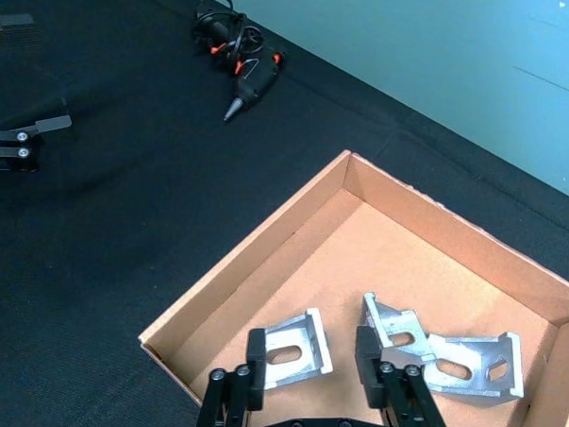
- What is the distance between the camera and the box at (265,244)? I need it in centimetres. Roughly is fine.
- Approx. 26 centimetres.
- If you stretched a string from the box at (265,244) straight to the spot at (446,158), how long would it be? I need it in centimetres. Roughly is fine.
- Approx. 20 centimetres.
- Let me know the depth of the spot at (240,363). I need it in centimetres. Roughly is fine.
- Approx. 23 centimetres.
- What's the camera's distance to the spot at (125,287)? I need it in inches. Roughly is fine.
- Approx. 10 inches.
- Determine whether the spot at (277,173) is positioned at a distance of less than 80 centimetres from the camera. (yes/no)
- Yes.
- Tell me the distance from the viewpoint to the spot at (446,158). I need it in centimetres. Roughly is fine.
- Approx. 35 centimetres.
